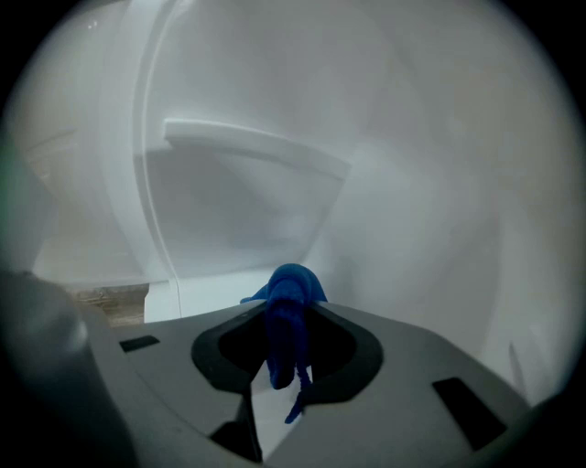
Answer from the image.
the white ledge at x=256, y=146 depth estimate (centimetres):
8.5
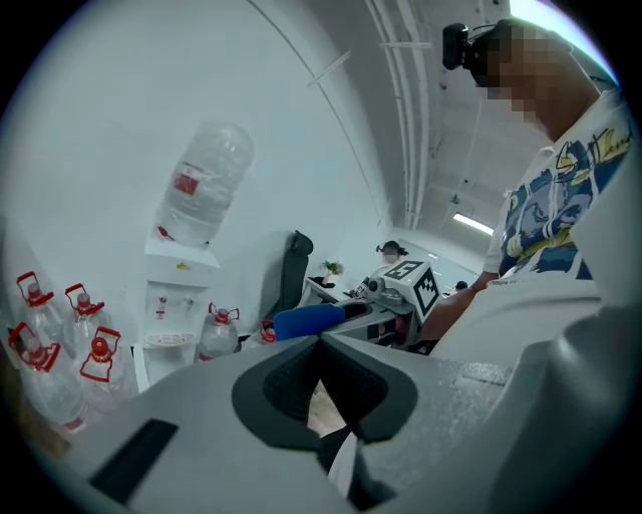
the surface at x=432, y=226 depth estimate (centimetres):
340.5
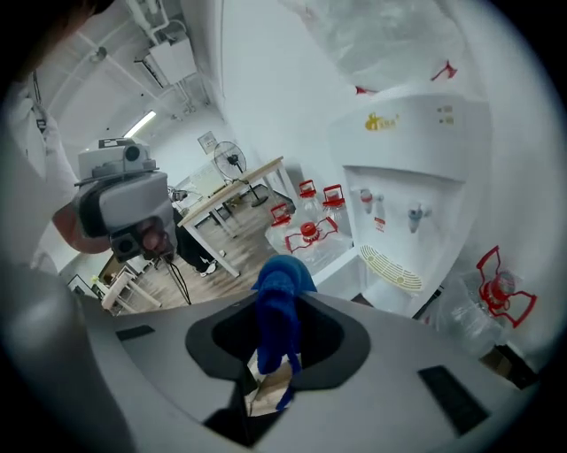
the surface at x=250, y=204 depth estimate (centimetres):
314.0
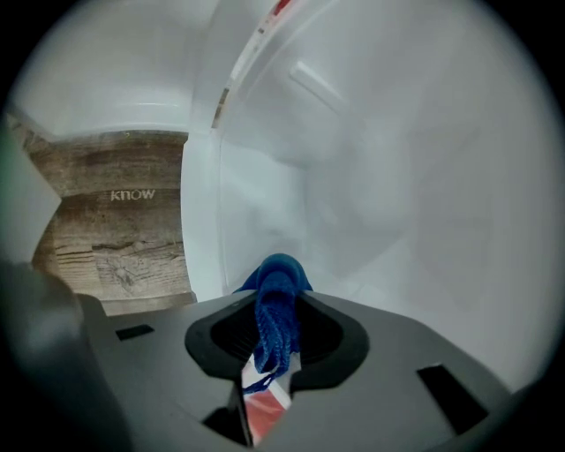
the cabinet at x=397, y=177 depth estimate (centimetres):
12.9
